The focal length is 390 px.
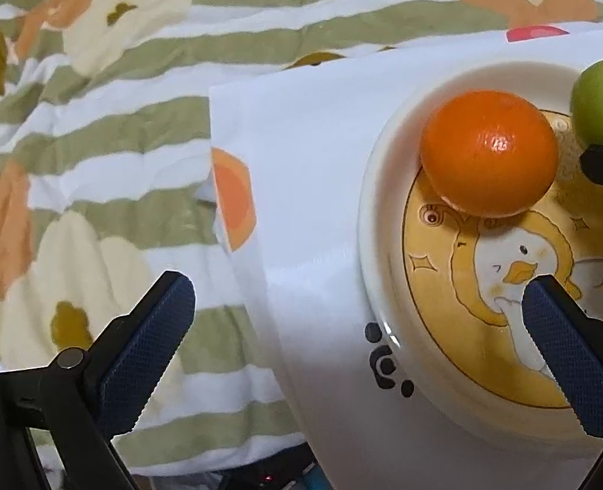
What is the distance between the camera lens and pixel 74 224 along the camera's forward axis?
42.6 cm

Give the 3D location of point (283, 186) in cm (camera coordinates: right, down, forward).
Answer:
(-0.9, -2.9, 19.4)

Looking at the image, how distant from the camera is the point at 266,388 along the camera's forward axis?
42.1 cm

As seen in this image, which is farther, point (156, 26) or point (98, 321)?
point (156, 26)

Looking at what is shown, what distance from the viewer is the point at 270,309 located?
0.169 meters

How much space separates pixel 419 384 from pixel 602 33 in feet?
0.999

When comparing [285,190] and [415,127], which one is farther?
[285,190]

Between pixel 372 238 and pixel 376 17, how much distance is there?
466 mm

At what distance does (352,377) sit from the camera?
15.5cm

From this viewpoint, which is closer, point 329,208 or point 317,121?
point 329,208

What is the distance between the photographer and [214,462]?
45.3cm

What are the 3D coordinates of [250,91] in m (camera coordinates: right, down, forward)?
(-0.034, -0.096, 0.233)

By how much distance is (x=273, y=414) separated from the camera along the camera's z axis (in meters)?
0.442

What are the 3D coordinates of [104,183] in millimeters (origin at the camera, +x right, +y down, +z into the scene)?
(-252, -65, 447)

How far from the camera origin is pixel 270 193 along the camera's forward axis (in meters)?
0.193

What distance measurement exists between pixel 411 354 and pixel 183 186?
363 millimetres

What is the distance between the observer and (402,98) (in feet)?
0.683

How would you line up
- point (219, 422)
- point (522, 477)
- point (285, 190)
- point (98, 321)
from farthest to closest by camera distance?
1. point (219, 422)
2. point (98, 321)
3. point (285, 190)
4. point (522, 477)

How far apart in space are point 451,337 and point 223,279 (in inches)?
11.11

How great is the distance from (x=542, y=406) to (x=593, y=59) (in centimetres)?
24.0

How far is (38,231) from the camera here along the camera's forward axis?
1.399 feet

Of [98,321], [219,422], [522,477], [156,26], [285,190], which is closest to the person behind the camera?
[522,477]

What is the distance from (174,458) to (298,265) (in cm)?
39.3
